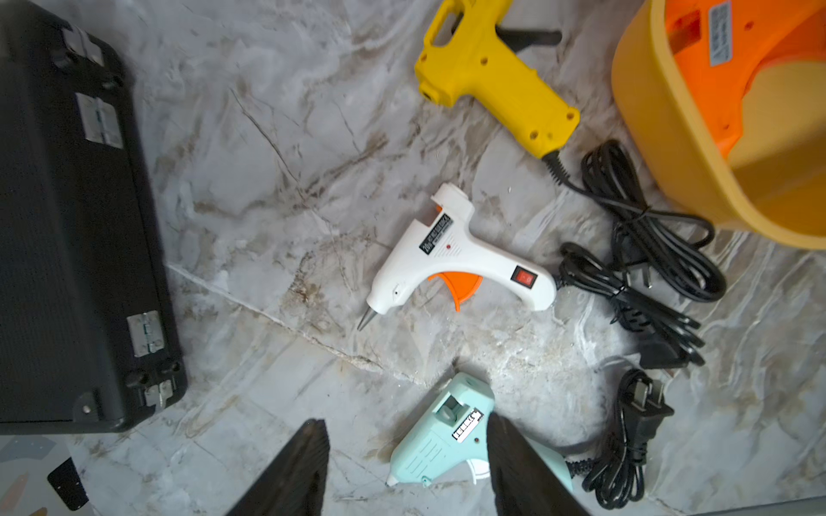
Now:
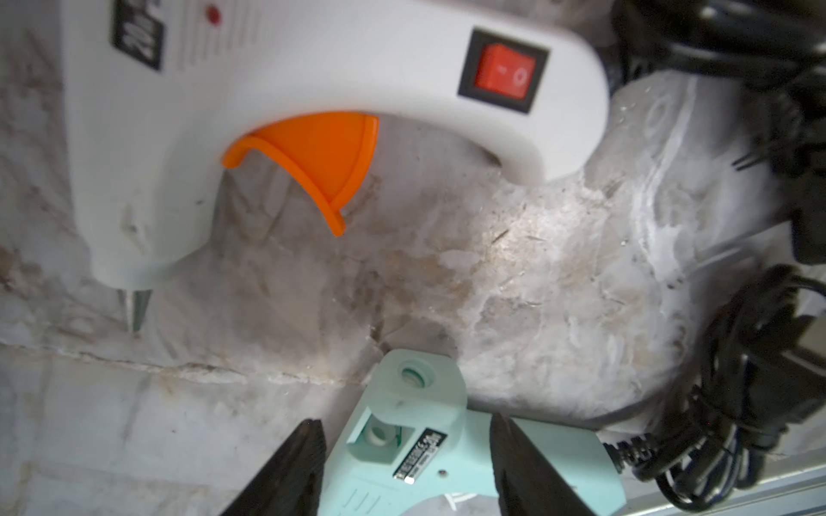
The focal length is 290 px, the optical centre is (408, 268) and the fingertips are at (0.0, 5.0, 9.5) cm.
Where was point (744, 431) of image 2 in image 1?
[628, 451]
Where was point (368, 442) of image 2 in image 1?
[441, 414]
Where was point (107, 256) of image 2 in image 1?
[378, 299]
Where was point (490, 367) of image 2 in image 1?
[507, 396]
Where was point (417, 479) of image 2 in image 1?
[463, 441]
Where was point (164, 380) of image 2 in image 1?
[342, 362]
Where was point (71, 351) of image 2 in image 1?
[309, 336]
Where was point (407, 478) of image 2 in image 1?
[458, 439]
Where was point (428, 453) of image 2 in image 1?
[472, 424]
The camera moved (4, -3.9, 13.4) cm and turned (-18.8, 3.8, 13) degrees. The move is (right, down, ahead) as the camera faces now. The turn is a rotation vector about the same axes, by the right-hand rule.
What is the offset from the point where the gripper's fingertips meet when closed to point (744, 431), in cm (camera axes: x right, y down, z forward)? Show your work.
In image 1: (628, 451)
Lens distortion: small
With the camera's turn undone = (628, 451) rotated by (18.8, -3.8, -13) degrees = (598, 291)
Shift in x = 598 − 744 = -146 px
Pixels from centre = 598 − 408 = 190 px
Depth = (focal length × move right − pixels from centre × move ahead) / shift = (290 × 4 − 190 × 13.4) / (-146) = (1160 − 2546) / (-146) = -1386 / (-146) = 9.5 cm
Right of the camera ≈ 11.1 cm
Down from the camera ≈ 5.0 cm
Offset = (right, down, depth) − fingertips = (11.1, 5.0, 9.5) − (0.0, 5.0, 9.5) = (11.1, 0.0, 0.0) cm
Between the fingers? no
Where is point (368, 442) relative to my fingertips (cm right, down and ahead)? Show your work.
In image 1: (441, 414)
Lens distortion: small
With the camera's turn undone = (441, 414) rotated by (18.8, -3.8, -13) degrees = (438, 301)
Shift in y = 301 − 442 = -141 px
Pixels from centre = 301 − 268 = 33 px
Depth = (focal length × move down − pixels from centre × move ahead) / shift = (290 × (-3.9) − 33 × 13.4) / (-141) = (-1131 − 442.2) / (-141) = -1573.2 / (-141) = 11.2 cm
Right of the camera ≈ -1.5 cm
Down from the camera ≈ 6.3 cm
Offset = (right, down, depth) − fingertips = (-1.5, 6.3, 11.2) − (0.0, 5.0, 9.5) = (-1.5, 1.3, 1.7) cm
Between the fingers? maybe
